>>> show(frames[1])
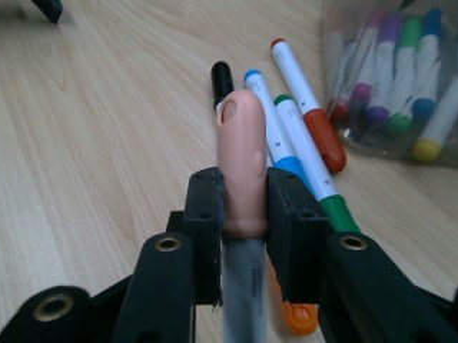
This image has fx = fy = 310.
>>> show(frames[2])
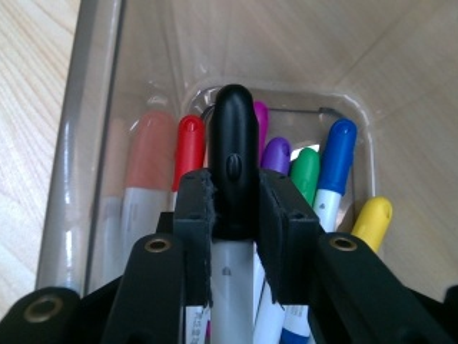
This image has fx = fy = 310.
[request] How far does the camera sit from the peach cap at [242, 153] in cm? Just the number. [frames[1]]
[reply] 10
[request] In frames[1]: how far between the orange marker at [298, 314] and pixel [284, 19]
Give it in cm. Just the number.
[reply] 27
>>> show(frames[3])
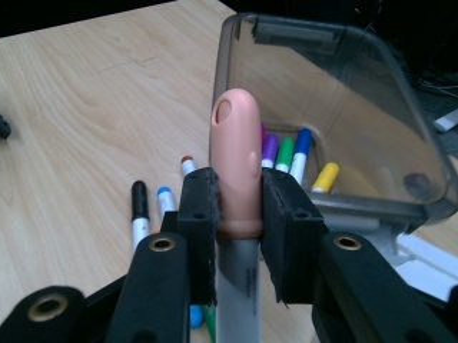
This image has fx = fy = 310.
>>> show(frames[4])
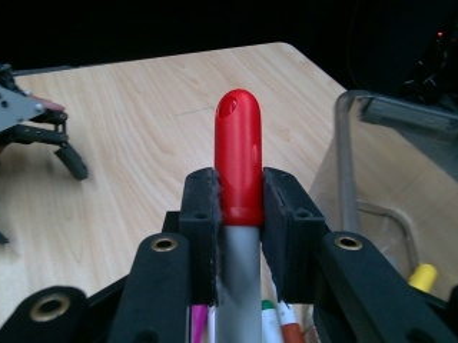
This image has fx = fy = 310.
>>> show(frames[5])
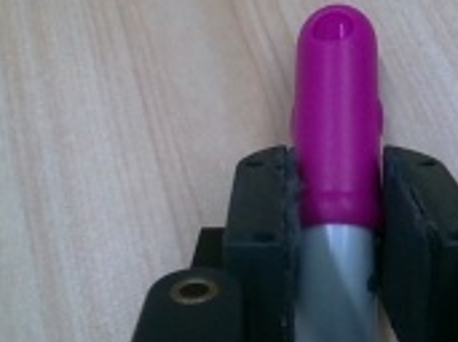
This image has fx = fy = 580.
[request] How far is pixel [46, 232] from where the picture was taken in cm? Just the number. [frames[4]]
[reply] 29
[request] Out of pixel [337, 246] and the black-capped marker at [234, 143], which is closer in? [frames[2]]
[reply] pixel [337, 246]
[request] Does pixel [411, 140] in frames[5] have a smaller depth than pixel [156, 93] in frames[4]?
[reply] Yes
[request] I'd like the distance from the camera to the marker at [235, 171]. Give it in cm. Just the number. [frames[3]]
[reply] 10
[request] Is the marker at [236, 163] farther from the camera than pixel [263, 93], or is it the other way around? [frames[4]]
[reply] pixel [263, 93]
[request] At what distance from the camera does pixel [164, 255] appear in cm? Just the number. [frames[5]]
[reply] 11
